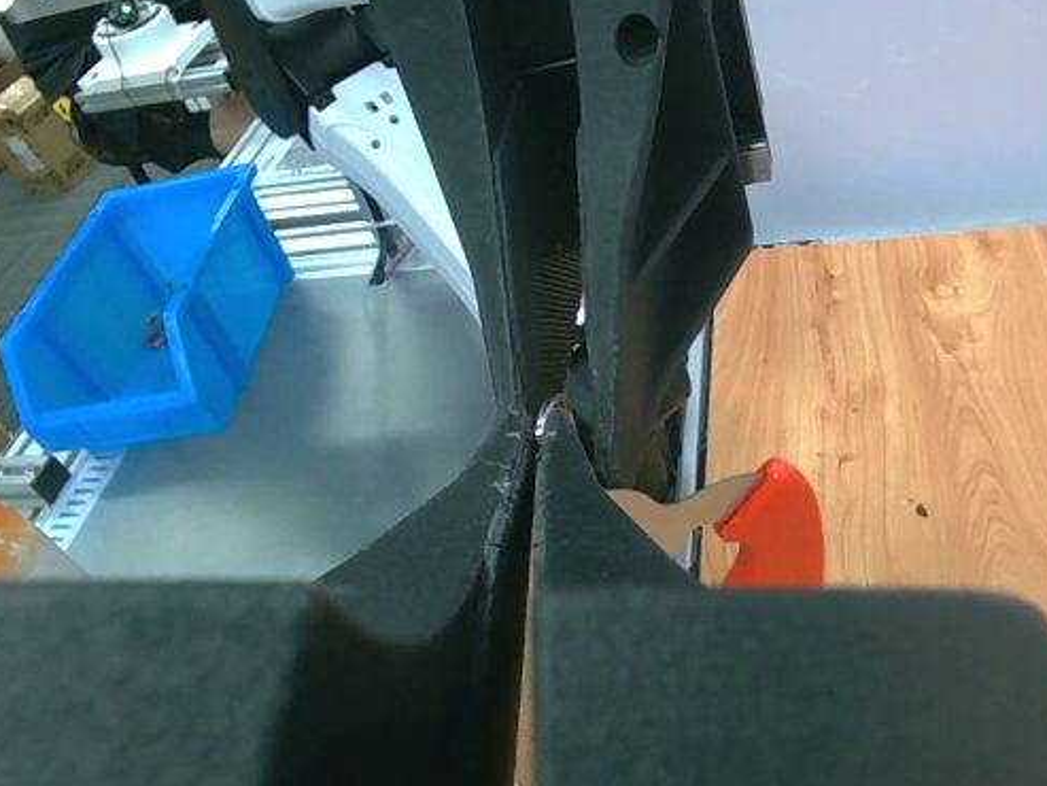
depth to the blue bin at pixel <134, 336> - 0.824 meters.
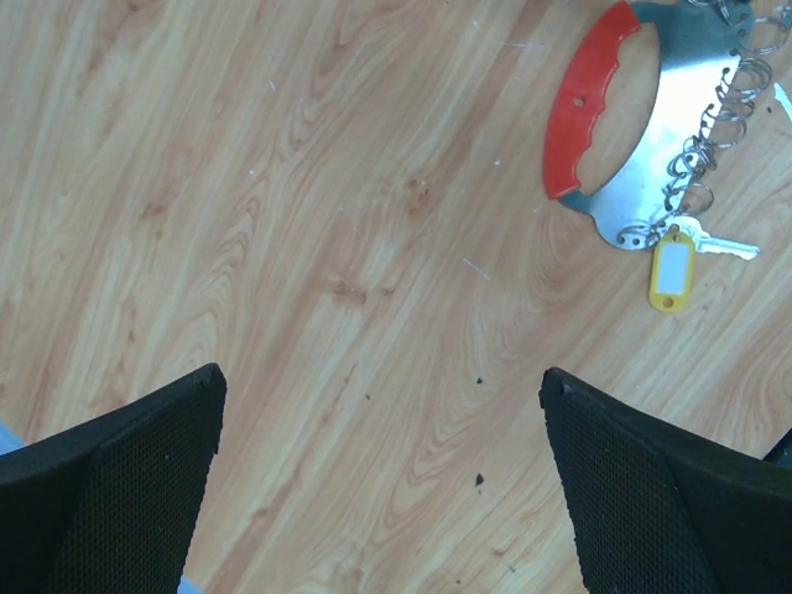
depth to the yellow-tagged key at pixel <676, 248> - 0.321 meters.
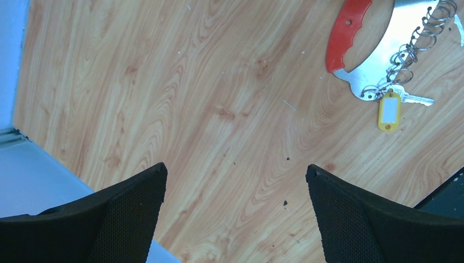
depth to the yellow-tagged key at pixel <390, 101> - 0.284 meters.
